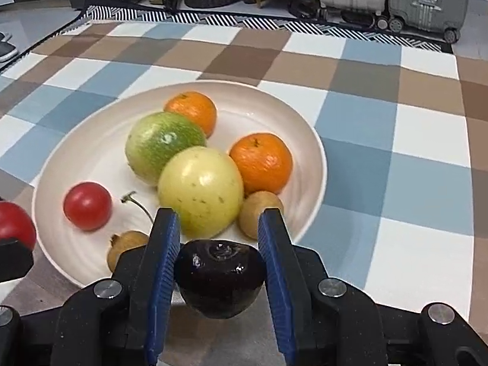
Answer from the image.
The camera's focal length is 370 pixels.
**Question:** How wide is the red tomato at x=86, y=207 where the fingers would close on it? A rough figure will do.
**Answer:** Around 3 cm, I'd say.

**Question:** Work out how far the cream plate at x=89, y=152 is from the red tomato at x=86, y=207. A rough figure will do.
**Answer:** Just about 7 cm.

